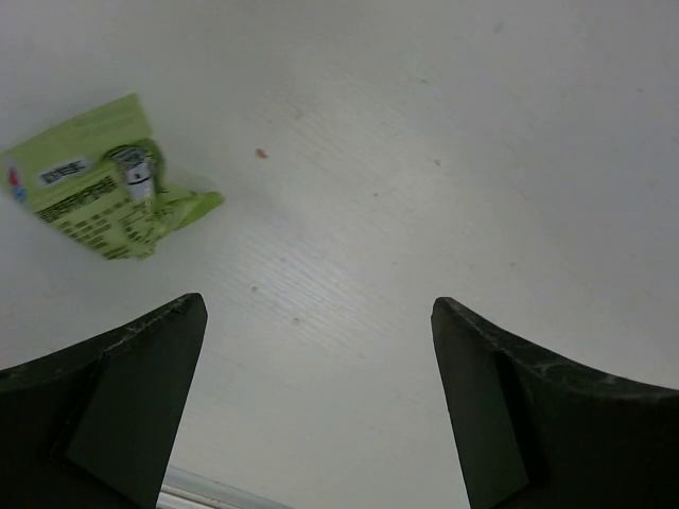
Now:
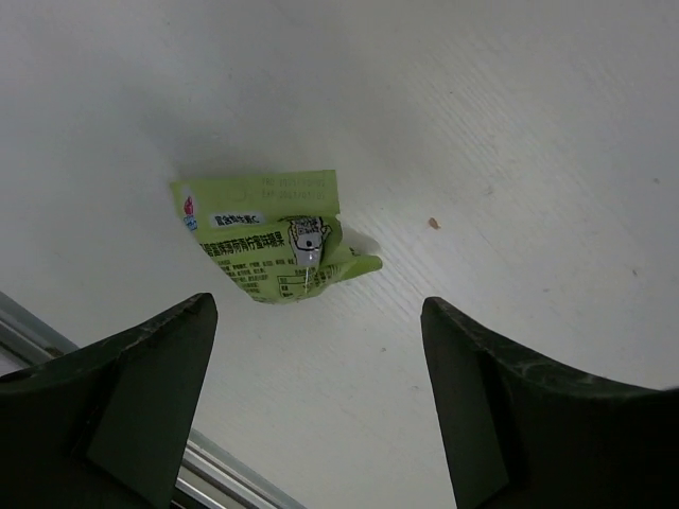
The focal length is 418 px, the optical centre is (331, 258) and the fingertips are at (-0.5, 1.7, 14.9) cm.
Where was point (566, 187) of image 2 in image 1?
[359, 99]
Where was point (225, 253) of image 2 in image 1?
[63, 215]
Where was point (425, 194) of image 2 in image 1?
[243, 126]
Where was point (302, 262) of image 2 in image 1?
[137, 196]
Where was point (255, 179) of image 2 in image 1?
[67, 124]
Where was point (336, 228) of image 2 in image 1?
[160, 156]
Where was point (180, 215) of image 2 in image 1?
[7, 189]
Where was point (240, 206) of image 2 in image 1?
[61, 155]
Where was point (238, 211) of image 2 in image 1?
[61, 162]
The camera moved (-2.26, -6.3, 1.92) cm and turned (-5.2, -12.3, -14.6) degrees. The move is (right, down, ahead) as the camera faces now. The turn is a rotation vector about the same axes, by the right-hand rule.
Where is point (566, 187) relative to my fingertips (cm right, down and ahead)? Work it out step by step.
Same point in image 1: (359, 99)
Lens distortion: small
Corrected for the turn = (359, 99) rotated by (5.2, 12.3, 14.6) degrees = (503, 70)
Disparity in y = 70 - 187 = -117 px
Pixels from centre = 70 - 258 = -188 px
Depth = (focal length · move down - pixels from centre · move ahead) / disparity = (418 · (-6.3) - (-188) · 1.92) / (-117) = (-2633.4 - (-360.96)) / (-117) = -2272.44 / (-117) = 19.4 cm
Right of the camera = (x - centre x) · depth / focal length = (566 - 331) · 19.4 / 418 = 10.9 cm
Down from the camera = (y - centre y) · depth / focal length = (187 - 258) · 19.4 / 418 = -3.3 cm
Offset = (right, down, depth) - fingertips = (10.9, -3.3, 19.4) - (-0.5, 1.7, 14.9) = (11.4, -5.0, 4.5) cm
Between the fingers? no
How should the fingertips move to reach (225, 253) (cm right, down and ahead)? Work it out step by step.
Same point in image 1: (63, 215)
Lens distortion: small
Corrected for the turn = (63, 215) rotated by (5.2, 12.3, 14.6) degrees = (193, 132)
Disparity in y = 132 - 253 = -121 px
Pixels from centre = 132 - 258 = -126 px
Depth = (focal length · move down - pixels from centre · move ahead) / disparity = (418 · (-6.3) - (-126) · 1.92) / (-121) = (-2633.4 - (-241.92)) / (-121) = -2391.48 / (-121) = 19.8 cm
Right of the camera = (x - centre x) · depth / focal length = (225 - 331) · 19.8 / 418 = -5.0 cm
Down from the camera = (y - centre y) · depth / focal length = (253 - 258) · 19.8 / 418 = -0.2 cm
Offset = (right, down, depth) - fingertips = (-5.0, -0.2, 19.8) - (-0.5, 1.7, 14.9) = (-4.5, -1.9, 4.9) cm
Between the fingers? no
